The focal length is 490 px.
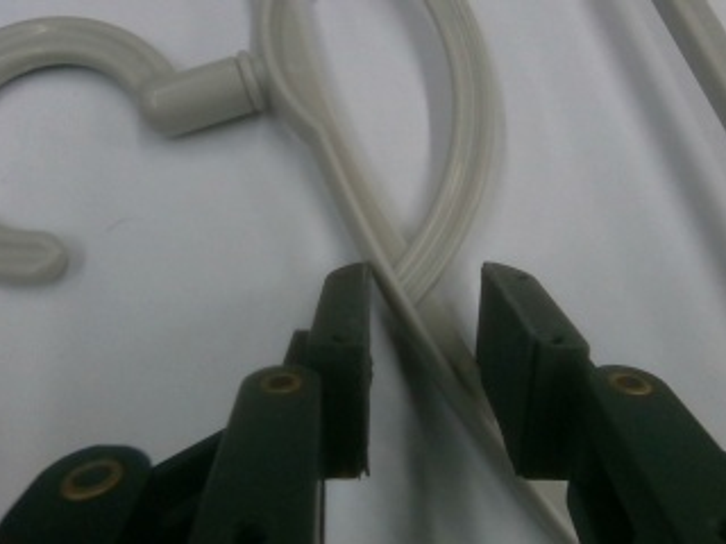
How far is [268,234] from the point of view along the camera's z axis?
100mm

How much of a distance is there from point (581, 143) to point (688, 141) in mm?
28

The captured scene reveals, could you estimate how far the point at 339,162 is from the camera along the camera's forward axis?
10.2 cm

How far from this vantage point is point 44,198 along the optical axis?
0.328ft

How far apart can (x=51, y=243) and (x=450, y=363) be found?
80mm

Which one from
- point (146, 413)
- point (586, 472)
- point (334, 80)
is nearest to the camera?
point (586, 472)

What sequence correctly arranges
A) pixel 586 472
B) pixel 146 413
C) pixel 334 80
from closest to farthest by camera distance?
1. pixel 586 472
2. pixel 146 413
3. pixel 334 80

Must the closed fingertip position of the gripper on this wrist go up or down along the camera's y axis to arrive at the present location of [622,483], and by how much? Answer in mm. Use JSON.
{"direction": "down", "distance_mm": 18}

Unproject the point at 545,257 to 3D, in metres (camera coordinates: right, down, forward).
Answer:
(0.039, -0.003, 0.103)

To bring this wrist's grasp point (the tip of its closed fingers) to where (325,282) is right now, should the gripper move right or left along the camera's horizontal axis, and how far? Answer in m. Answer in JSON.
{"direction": "left", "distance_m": 0.020}

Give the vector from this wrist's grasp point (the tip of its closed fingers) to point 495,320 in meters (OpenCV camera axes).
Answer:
(0.010, 0.002, -0.027)

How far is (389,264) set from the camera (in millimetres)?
99

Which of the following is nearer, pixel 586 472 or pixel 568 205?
pixel 586 472

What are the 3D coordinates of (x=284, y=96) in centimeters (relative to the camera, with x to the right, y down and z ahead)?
(-1.6, -3.7, 10.4)

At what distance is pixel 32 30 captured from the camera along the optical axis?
0.105 m

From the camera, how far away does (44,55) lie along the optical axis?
0.105m

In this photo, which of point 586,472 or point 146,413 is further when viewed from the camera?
point 146,413

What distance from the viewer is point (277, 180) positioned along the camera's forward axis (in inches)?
4.03

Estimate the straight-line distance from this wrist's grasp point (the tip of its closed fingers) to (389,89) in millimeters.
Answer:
49

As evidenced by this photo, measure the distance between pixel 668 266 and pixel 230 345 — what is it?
0.094 metres

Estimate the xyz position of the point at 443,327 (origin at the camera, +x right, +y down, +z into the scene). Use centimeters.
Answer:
(1.6, 1.1, 9.7)

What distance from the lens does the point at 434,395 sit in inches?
3.70

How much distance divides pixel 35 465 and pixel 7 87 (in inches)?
3.06

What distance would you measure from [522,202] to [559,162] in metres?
0.015

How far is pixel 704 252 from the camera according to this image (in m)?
0.107

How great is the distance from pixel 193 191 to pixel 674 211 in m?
0.106
